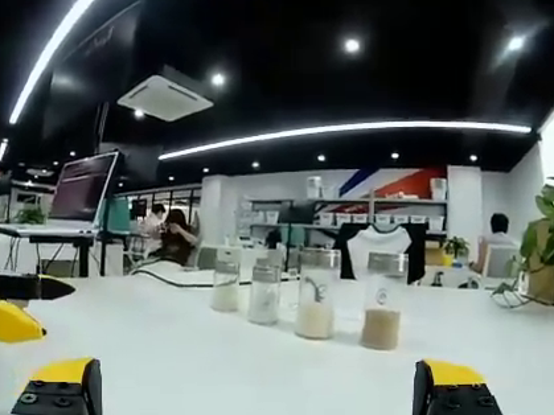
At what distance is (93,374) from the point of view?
7.7 cm

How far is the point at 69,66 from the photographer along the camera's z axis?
75.5 cm

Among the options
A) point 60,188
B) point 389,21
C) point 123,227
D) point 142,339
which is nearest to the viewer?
point 142,339

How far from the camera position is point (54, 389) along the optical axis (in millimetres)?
55

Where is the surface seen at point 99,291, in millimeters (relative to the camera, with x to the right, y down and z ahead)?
(-363, 165, 471)

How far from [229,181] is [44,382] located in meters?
6.00

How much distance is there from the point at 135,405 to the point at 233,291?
31.8 cm

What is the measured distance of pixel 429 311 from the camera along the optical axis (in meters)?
0.52

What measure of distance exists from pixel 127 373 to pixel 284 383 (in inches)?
5.65

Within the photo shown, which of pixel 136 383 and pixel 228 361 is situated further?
pixel 228 361

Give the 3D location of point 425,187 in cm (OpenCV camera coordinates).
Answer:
(281.1, -45.2, 478.0)

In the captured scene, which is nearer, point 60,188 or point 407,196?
point 60,188

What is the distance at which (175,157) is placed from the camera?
550.7 centimetres

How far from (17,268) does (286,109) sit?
12.770ft

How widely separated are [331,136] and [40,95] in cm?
498.0

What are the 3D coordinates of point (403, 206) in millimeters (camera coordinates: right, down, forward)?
(2349, -59, 4804)

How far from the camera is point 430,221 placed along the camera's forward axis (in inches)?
170.02

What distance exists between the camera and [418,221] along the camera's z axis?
4531 millimetres

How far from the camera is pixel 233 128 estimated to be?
4688mm

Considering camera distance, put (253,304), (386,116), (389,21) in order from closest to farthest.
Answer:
(253,304), (389,21), (386,116)

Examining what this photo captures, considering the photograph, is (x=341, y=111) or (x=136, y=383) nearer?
(x=136, y=383)

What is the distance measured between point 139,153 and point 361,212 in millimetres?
4208

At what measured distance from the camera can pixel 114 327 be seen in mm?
298
